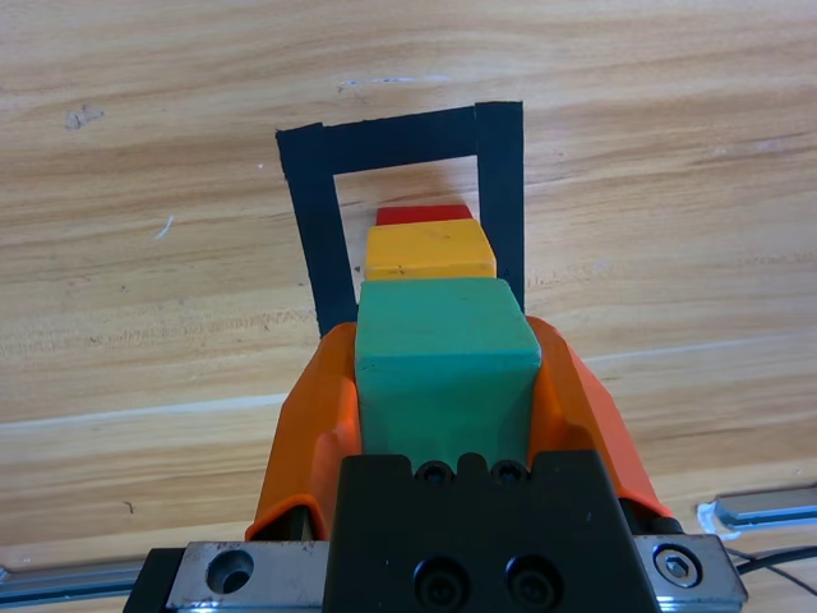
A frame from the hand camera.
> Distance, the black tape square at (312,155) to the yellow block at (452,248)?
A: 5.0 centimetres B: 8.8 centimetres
B
